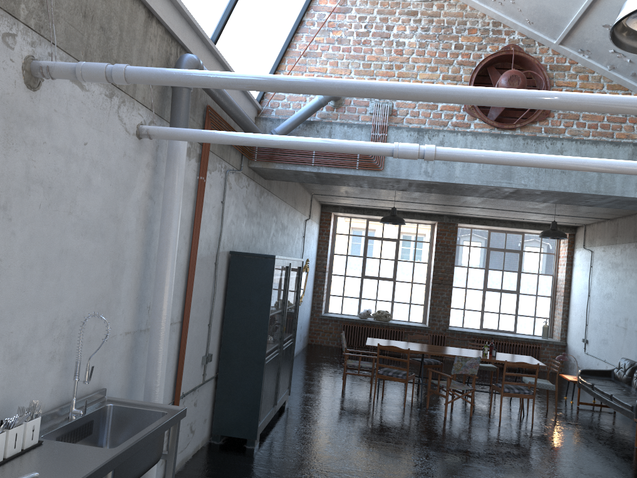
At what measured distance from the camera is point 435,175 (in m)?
7.00

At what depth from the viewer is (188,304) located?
5.43 m

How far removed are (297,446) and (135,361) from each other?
304cm

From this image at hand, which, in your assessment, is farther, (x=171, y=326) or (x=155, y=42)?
(x=171, y=326)

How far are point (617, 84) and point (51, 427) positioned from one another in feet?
23.3

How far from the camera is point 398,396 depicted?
10059mm

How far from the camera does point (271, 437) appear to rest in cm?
703

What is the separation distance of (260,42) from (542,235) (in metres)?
6.39

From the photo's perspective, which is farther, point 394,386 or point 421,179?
point 394,386

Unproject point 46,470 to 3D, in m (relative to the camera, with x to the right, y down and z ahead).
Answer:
(-1.28, 1.09, 2.61)

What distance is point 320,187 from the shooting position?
12.0 meters

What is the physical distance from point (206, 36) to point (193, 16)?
358 millimetres

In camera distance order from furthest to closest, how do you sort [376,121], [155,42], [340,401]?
1. [340,401]
2. [376,121]
3. [155,42]

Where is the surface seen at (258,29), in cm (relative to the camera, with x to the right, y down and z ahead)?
(-69, -240, 638)

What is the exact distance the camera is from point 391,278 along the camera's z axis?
16026mm

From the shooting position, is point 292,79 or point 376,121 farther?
point 376,121

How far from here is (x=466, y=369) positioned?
897cm

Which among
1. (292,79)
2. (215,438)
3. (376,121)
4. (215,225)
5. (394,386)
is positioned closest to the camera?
(292,79)

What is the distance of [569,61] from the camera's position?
6.99m

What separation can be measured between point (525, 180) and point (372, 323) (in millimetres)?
8893

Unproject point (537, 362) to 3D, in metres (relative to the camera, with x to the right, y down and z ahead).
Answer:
(3.86, 2.18, 9.80)

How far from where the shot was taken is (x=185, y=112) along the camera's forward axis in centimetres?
436

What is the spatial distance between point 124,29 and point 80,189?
1.18m
